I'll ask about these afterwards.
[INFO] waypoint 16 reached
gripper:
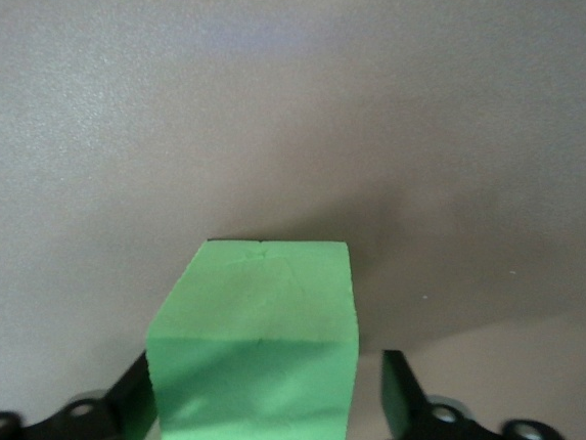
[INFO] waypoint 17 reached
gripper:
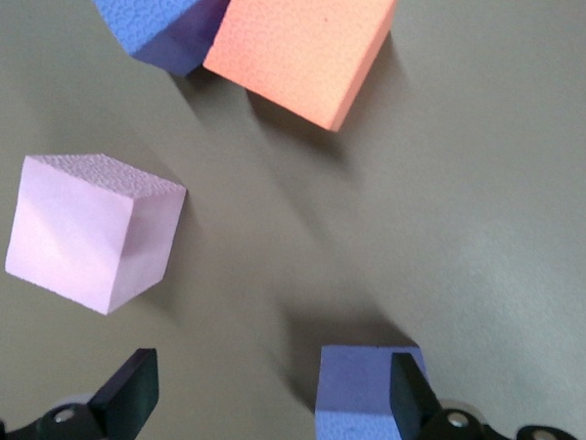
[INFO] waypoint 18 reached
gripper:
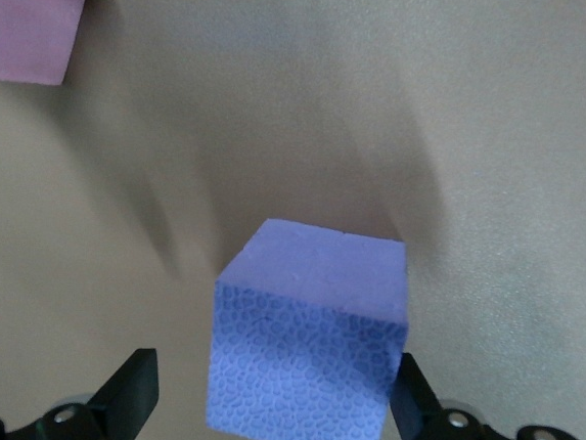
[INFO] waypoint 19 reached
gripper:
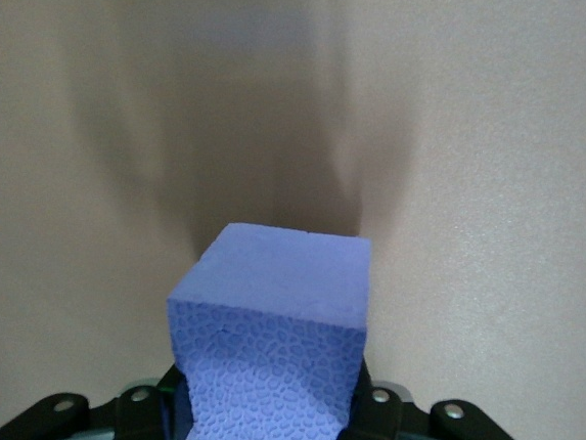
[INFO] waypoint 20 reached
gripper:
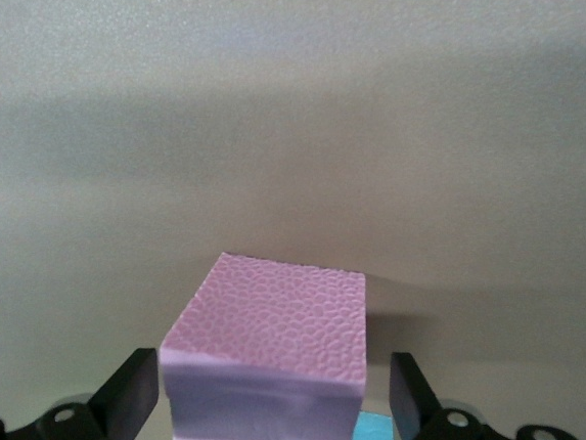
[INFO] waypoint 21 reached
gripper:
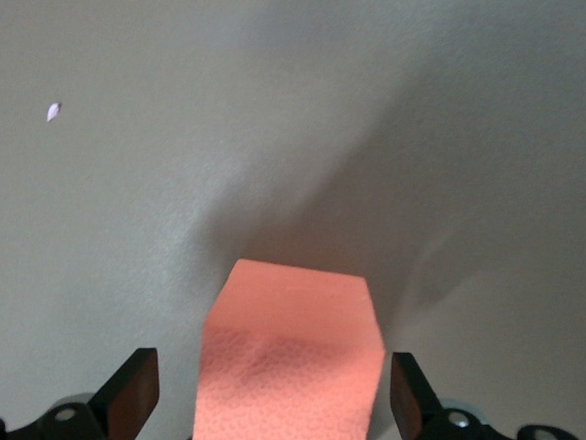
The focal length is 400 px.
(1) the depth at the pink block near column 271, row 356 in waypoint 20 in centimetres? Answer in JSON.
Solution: {"answer_cm": 11.4}
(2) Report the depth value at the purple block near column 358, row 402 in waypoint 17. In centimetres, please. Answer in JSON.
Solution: {"answer_cm": 19.5}
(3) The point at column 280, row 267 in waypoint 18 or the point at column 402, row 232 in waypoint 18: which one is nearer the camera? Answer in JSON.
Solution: {"answer": "point at column 280, row 267 in waypoint 18"}
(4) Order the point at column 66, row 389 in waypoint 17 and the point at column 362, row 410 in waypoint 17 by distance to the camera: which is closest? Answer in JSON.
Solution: {"answer": "point at column 362, row 410 in waypoint 17"}
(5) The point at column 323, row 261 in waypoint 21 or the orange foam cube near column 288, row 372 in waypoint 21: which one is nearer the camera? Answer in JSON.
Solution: {"answer": "orange foam cube near column 288, row 372 in waypoint 21"}
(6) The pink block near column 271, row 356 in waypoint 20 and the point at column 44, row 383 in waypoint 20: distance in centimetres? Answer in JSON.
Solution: {"answer_cm": 17.4}
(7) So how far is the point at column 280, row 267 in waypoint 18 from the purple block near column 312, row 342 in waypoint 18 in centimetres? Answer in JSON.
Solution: {"answer_cm": 2.8}
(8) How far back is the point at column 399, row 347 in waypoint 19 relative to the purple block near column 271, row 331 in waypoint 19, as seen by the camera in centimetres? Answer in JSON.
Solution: {"answer_cm": 8.2}
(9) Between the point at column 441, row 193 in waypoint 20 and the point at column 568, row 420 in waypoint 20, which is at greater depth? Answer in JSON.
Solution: {"answer": "point at column 568, row 420 in waypoint 20"}
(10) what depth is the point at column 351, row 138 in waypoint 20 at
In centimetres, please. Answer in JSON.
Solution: {"answer_cm": 13.7}
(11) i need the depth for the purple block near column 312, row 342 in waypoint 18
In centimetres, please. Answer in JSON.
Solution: {"answer_cm": 11.8}
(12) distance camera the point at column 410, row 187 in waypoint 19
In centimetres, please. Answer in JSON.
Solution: {"answer_cm": 16.3}
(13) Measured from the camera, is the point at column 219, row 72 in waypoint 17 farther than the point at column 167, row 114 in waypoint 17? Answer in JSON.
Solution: {"answer": false}
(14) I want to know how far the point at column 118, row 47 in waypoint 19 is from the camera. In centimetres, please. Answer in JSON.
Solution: {"answer_cm": 16.7}
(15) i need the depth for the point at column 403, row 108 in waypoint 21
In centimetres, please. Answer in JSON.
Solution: {"answer_cm": 16.8}
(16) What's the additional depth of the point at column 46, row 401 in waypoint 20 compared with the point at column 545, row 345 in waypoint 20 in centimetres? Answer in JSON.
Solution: {"answer_cm": 6.7}
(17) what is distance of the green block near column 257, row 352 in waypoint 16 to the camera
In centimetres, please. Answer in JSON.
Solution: {"answer_cm": 10.6}
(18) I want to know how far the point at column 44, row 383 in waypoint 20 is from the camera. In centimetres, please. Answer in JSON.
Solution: {"answer_cm": 21.8}
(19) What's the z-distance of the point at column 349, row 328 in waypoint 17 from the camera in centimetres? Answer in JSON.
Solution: {"answer_cm": 24.6}
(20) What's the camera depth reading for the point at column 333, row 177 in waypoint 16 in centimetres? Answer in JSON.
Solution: {"answer_cm": 14.7}
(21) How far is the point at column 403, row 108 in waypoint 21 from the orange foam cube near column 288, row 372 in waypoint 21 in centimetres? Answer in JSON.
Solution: {"answer_cm": 11.5}
